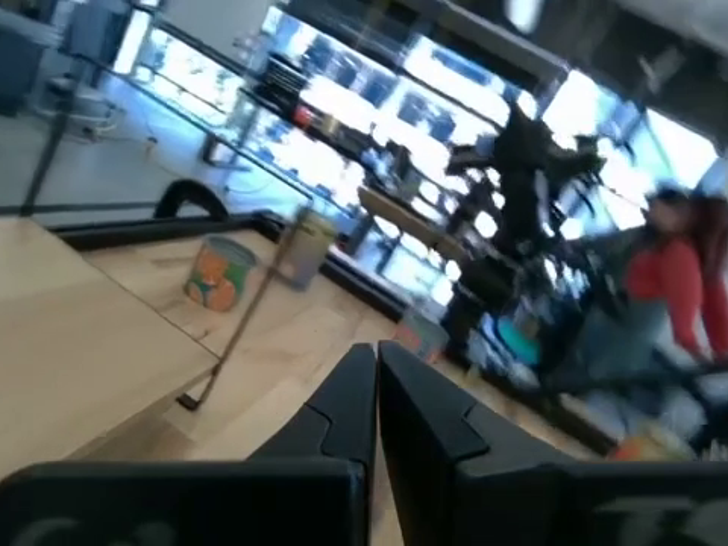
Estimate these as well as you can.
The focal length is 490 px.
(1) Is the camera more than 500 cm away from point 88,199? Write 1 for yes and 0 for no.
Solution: 0
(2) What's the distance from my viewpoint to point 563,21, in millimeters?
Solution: 3655 mm.
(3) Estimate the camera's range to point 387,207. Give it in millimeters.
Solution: 2109 mm.
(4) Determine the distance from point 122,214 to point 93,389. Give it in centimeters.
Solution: 278.7 cm.
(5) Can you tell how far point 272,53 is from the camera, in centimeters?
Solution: 397.6 cm.
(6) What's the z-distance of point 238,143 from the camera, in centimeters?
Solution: 417.7 cm.
